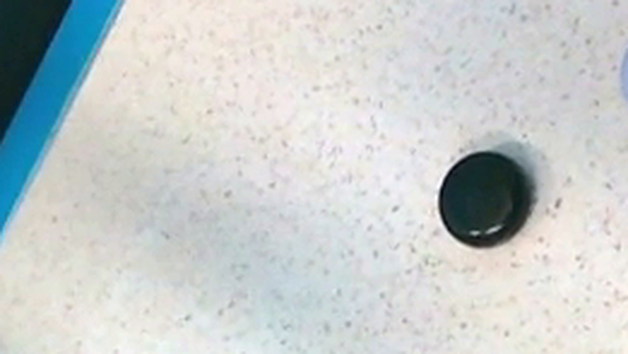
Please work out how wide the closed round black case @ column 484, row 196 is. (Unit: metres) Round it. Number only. 0.05
